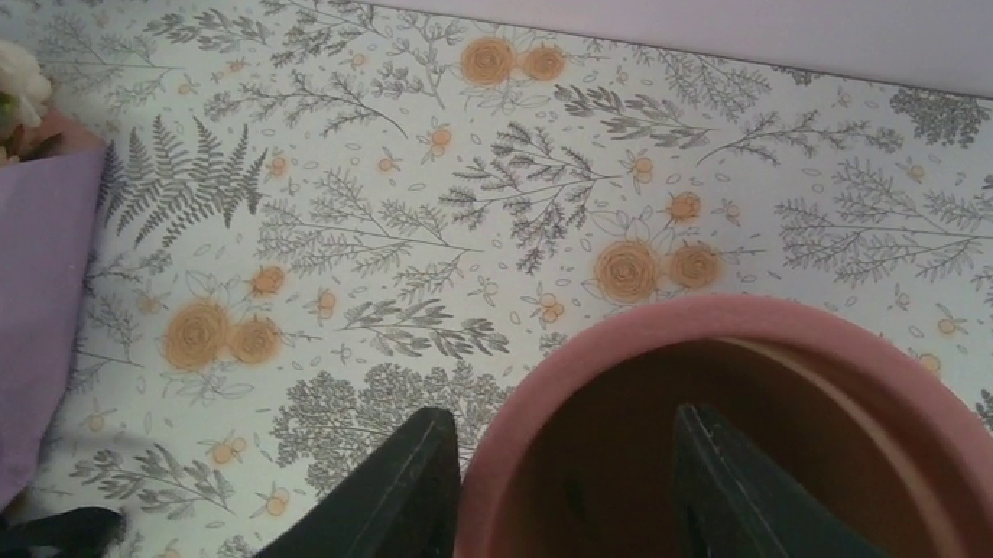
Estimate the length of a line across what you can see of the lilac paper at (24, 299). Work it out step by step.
Actual size ≈ 19.1 cm
Edge pixels: (24, 164), (24, 487)
Apparent size = 487 − 164 = 323 px
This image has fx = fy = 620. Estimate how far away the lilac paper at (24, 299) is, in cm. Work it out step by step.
Distance from the camera = focal length × actual size ÷ apparent size = 620 × 19.1 ÷ 323 = 36.7 cm
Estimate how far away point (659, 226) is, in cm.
39.0
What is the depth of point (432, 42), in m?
0.45
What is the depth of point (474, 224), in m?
0.40
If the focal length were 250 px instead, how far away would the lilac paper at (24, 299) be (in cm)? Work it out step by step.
Distance from the camera = focal length × actual size ÷ apparent size = 250 × 19.1 ÷ 323 = 14.8 cm
